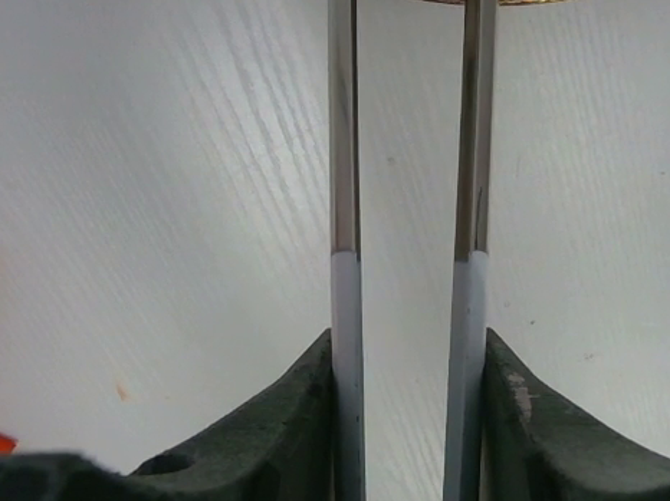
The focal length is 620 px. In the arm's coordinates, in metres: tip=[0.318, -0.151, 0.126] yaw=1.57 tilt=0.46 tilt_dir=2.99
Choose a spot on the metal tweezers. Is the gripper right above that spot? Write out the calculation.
Metal tweezers: pixel (460, 477)
Where the gripper would land: (390, 187)
Gap right in the picture ≈ 0.006 m
Gap up in the picture ≈ -0.002 m
Picture right, in the arm's axes = (cos(yaw), sin(yaw)) = (cos(1.57), sin(1.57)) = (0.001, 1.000)
Picture up, in the arm's axes = (-sin(yaw), cos(yaw)) = (-1.000, 0.001)
Move = gap right × picture right + gap up × picture up = 0.006 × (0.001, 1.000) + (-0.002) × (-1.000, 0.001) = (0.002, 0.006) m
New position = tip + move = (0.318, -0.151) + (0.002, 0.006) = (0.320, -0.145) m
Length of the move = √(0.002² + 0.006²) = 0.006 m
Lined up (within 0.02 m)? 0.006 < 0.02, so yes
